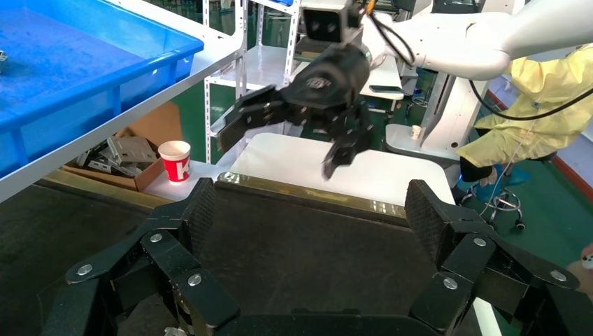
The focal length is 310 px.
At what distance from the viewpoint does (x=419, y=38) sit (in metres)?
0.488

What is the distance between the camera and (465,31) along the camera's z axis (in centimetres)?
47.9
